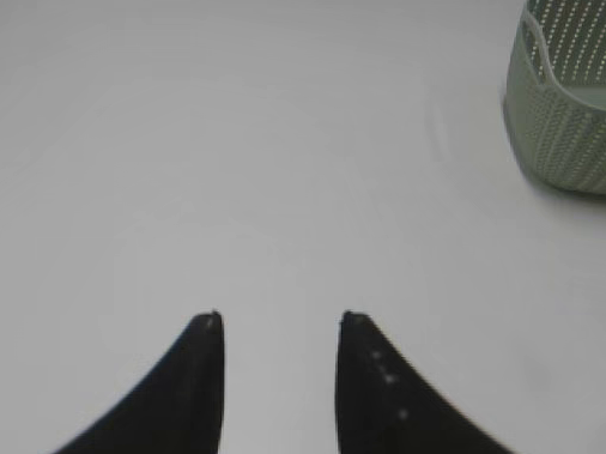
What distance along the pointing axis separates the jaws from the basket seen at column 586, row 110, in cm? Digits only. 29.2
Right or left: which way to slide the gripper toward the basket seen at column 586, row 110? right
